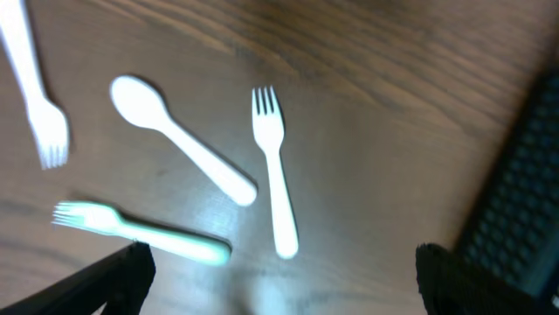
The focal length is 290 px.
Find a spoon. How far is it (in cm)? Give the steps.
Location: (136, 99)
Endpoints: (112, 82), (255, 196)
Size in the image = √((255 − 112)² + (196 − 82)²) = 183 px
Actual size ≈ 15.9 cm
Depth = focal length × actual size / size in the image = 290 × 15.9 / 183 = 25.2 cm
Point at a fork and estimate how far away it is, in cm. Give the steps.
Location: (268, 129)
Endpoints: (262, 93), (290, 257)
Size in the image = √((290 − 262)² + (257 − 93)²) = 166 px
Actual size ≈ 15.8 cm
Depth = focal length × actual size / size in the image = 290 × 15.8 / 166 = 27.6 cm
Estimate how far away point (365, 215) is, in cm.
27.5
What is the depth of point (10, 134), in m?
0.248
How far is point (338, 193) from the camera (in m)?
0.270
